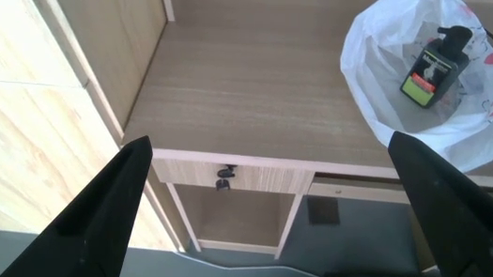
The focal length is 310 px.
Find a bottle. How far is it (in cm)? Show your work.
Pixel: (441, 62)
Edge pixels: (422, 51), (457, 76)
Span in the image = sqrt((457 - 422)^2 + (76 - 51)^2) = 43 px
True span ≈ 6.1 cm
Distance = focal length * true span / span in the image = 310 * 6.1 / 43 = 44.0 cm
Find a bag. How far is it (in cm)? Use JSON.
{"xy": [393, 28], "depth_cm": 55.0}
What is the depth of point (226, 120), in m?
0.484
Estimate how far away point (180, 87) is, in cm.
52.1
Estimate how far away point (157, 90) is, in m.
0.517
